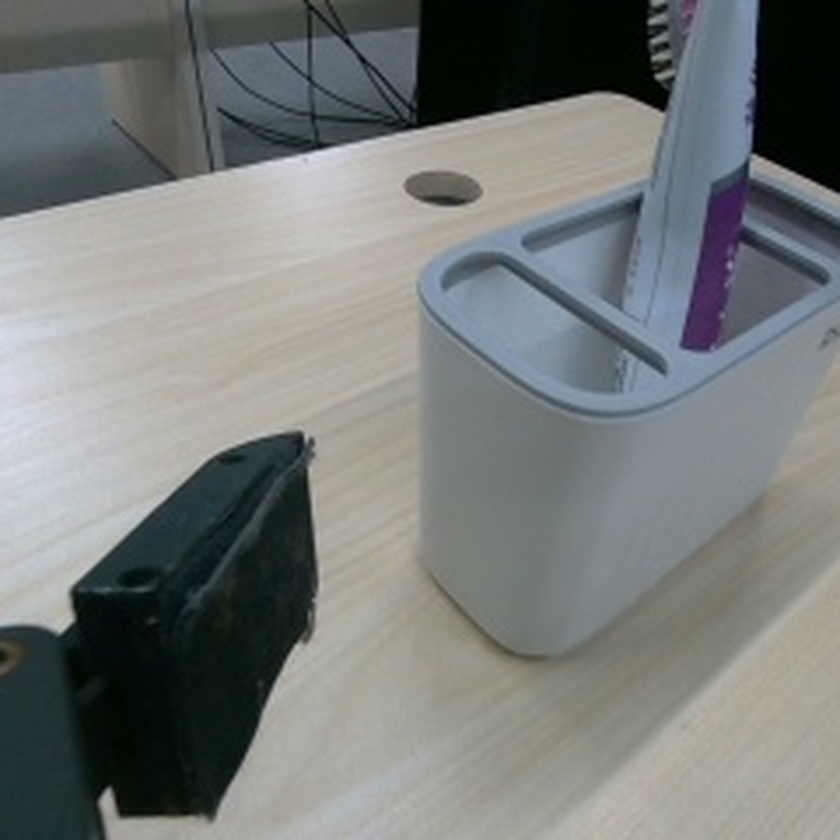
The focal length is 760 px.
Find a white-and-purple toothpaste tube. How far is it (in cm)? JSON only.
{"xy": [684, 246], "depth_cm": 23.0}
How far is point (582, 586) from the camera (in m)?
0.213
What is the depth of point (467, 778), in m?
0.208
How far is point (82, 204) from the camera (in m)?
0.415
